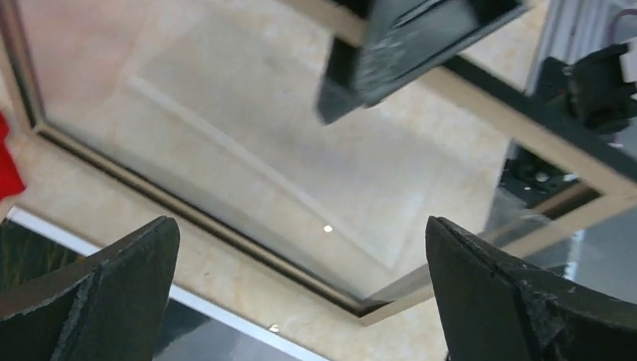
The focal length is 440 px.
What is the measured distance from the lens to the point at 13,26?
0.319 m

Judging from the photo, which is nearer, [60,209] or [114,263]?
[114,263]

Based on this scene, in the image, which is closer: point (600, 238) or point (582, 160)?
point (582, 160)

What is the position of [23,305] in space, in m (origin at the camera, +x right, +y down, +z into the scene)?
(-0.048, 0.020, 0.069)

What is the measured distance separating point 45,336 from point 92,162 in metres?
0.455

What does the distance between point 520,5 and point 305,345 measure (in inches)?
16.17

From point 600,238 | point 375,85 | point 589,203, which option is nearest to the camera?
point 375,85

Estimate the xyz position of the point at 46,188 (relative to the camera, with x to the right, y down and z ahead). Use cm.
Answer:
(-29.6, 0.9, 45.6)

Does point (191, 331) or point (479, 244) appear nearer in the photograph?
point (479, 244)

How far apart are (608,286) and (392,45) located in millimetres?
560

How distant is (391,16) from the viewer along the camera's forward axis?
18.3cm

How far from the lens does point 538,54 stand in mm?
641

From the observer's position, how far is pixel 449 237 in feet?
0.400

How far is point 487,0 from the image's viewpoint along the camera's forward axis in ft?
0.619

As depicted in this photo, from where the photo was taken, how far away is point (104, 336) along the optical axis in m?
0.090

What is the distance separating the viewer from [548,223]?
0.266m

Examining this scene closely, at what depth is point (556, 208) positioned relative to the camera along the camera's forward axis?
25.9cm

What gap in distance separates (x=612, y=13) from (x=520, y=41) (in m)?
0.183

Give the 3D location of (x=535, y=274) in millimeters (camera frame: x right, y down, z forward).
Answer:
(45, 19, 93)

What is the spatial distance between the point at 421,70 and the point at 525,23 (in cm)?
56.6

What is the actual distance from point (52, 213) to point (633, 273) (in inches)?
28.44

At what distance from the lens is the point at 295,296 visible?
49.5 cm

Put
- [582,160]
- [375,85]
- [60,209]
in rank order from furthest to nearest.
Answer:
[60,209], [582,160], [375,85]
